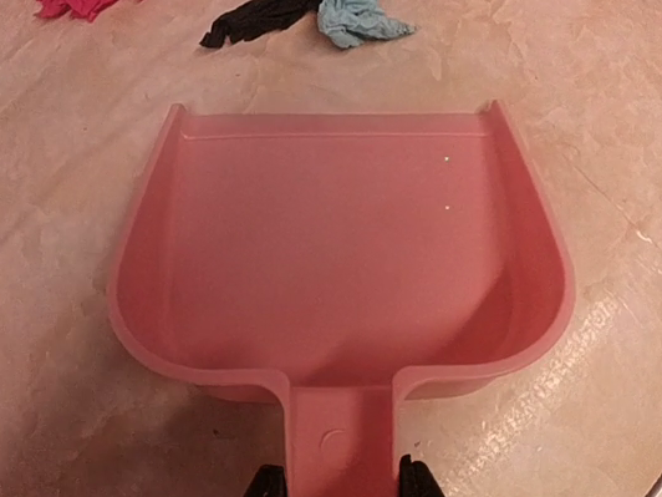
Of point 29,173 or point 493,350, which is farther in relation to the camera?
point 29,173

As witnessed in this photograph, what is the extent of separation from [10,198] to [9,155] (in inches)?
1.14

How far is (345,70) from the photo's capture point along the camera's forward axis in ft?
0.638

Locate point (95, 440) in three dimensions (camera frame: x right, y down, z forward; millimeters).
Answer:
(-101, 81, 157)

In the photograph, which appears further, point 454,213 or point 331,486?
point 454,213

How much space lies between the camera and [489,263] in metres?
0.151

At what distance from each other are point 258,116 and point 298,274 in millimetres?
79

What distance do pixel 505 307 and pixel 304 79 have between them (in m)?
0.133

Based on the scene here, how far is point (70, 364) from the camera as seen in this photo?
166 millimetres

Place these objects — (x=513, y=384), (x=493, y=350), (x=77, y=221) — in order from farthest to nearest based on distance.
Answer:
(x=77, y=221)
(x=513, y=384)
(x=493, y=350)

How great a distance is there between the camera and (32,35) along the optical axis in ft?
0.730

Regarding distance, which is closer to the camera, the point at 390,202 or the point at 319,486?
the point at 319,486

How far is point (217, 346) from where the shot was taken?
140mm

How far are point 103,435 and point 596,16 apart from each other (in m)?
0.334

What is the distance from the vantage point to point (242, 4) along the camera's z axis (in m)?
0.211

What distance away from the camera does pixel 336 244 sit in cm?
15.6

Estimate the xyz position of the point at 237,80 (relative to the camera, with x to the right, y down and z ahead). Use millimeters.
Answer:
(-45, -80, 197)

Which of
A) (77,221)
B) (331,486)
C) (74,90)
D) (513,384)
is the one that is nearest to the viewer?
(331,486)

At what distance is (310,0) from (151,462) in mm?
226

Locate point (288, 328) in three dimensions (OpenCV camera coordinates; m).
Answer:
(-0.014, 0.026, 0.143)

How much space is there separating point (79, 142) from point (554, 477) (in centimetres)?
26.6

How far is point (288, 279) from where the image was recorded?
15.1cm

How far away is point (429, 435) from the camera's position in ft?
0.498
